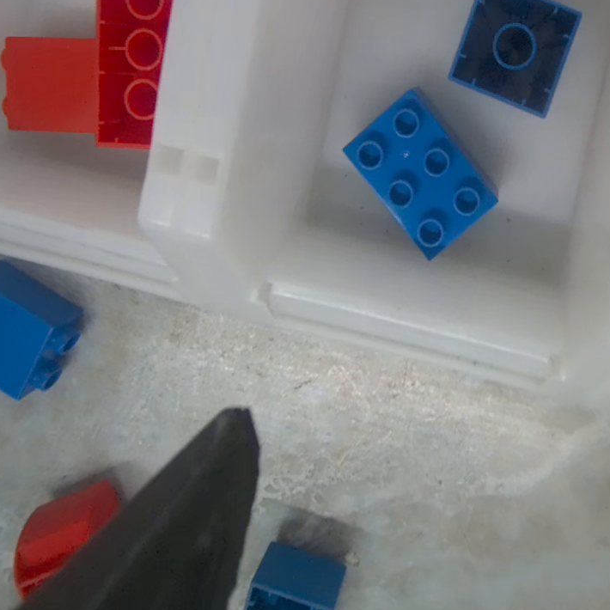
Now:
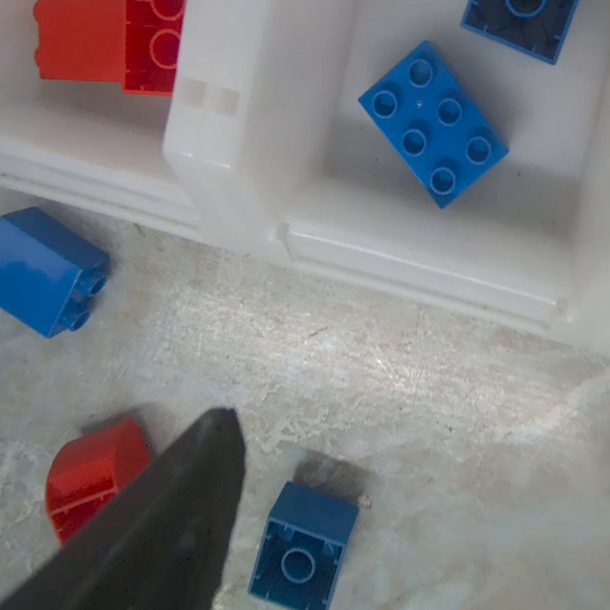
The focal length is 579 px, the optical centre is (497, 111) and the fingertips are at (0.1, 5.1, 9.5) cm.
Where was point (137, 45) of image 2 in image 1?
[112, 94]
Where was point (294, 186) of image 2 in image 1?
[277, 240]
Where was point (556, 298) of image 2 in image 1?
[548, 355]
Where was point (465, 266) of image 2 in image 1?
[454, 324]
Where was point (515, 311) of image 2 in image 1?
[505, 367]
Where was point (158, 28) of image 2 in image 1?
[133, 77]
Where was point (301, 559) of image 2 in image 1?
out of view
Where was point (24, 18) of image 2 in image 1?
out of view
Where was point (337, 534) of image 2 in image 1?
[323, 597]
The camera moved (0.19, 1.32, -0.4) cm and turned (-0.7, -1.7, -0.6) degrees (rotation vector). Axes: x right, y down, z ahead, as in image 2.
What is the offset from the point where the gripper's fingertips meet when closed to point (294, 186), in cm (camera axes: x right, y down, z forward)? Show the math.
Match in image 1: (277, 240)
Lens distortion: small
Without the rotation = (277, 240) rotated by (0.7, 1.7, 0.6) degrees = (296, 229)
Disparity in y = 229 - 186 = 43 px
Pixels from centre = 229 - 111 = 118 px
Depth = (focal length * move down - pixels from centre * move ahead) / disparity = (579 * 1.32 - 118 * (-0.4)) / 43 = (764.28 - (-47.2)) / 43 = 811.48 / 43 = 18.9 cm
Right of the camera ≈ -6.6 cm
Down from the camera ≈ 2.3 cm
From the fingertips = (right, down, depth) - fingertips = (-6.6, 2.3, 18.9) - (0.1, 5.1, 9.5) = (-6.7, -2.8, 9.4) cm
Between the fingers? no
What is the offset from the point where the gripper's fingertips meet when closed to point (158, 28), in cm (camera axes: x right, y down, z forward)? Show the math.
Match in image 1: (133, 77)
Lens distortion: small, but non-square pixels can throw off triangulation
Depth by eye ≈ 21.1 cm
Right of the camera ≈ -12.3 cm
Down from the camera ≈ -2.8 cm
From the fingertips = (right, down, depth) - fingertips = (-12.3, -2.8, 21.1) - (0.1, 5.1, 9.5) = (-12.4, -7.9, 11.6) cm
Between the fingers? no
